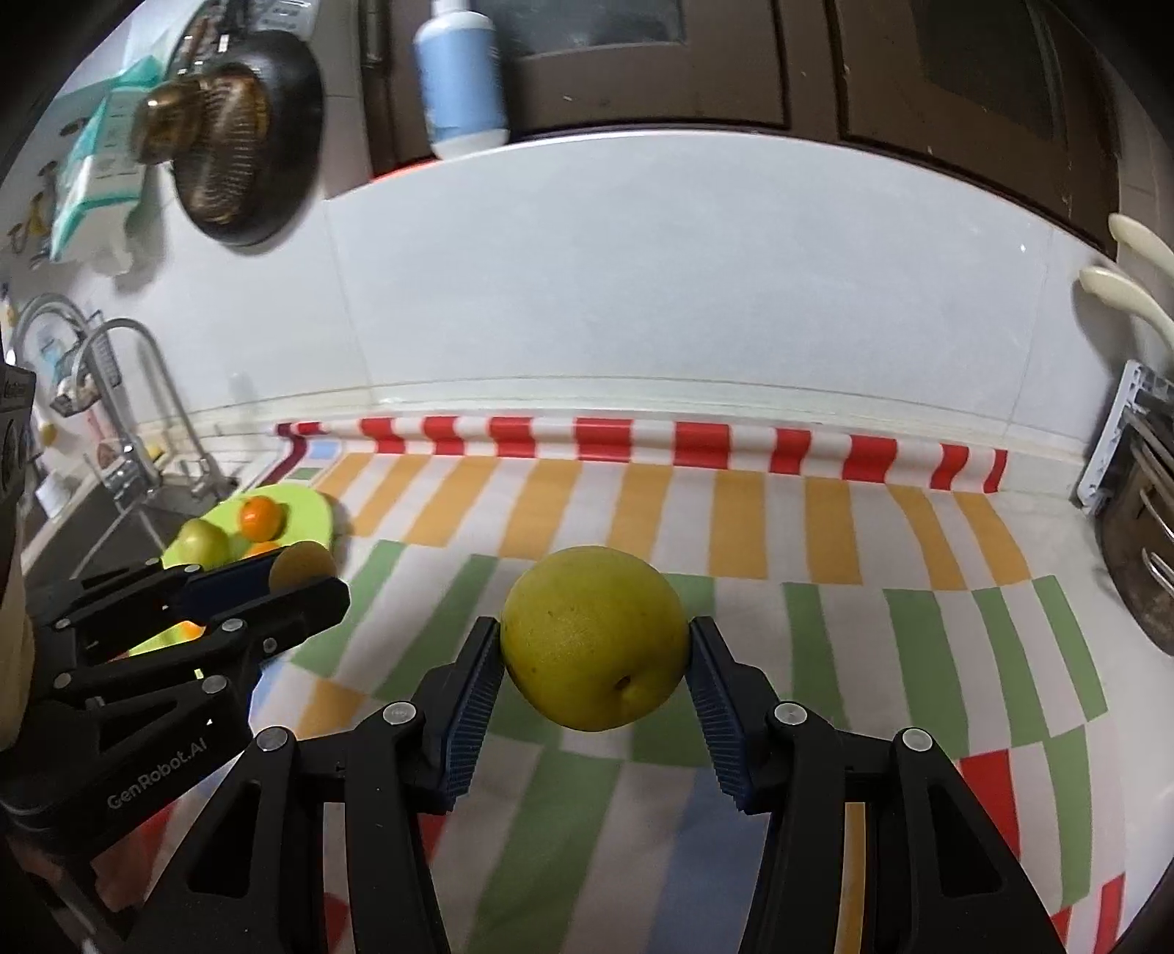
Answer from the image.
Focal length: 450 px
If the image is given a quarter turn clockwise, would the large yellow fruit seen at (593, 627) end up above or below the orange fruit seen at (263, 518)?
=> below
Between the claim that the large yellow fruit seen at (593, 627) is further left than the orange fruit seen at (263, 518) and the claim that the orange fruit seen at (263, 518) is further left than the large yellow fruit seen at (593, 627), which is correct, the first claim or the second claim?
=> the second claim
Left or right: which direction should I push the lime-green plate seen at (307, 511) to widen its gap from the photo's centre line?
=> left
